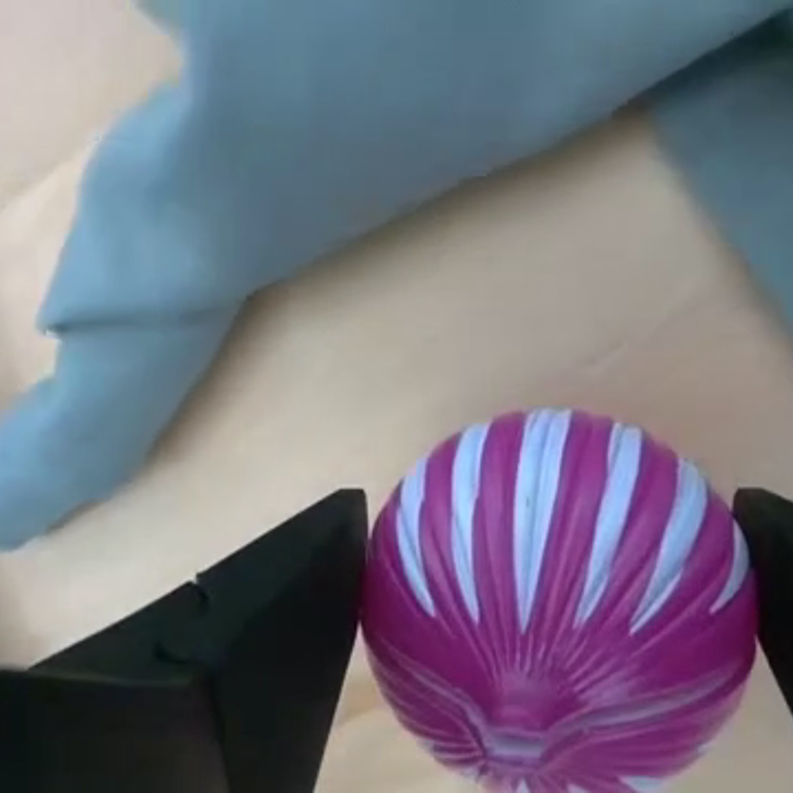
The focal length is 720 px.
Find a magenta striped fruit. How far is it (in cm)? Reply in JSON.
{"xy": [562, 591], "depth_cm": 7.9}
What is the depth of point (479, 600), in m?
0.081
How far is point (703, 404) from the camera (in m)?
0.132
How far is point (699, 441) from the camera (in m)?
0.133
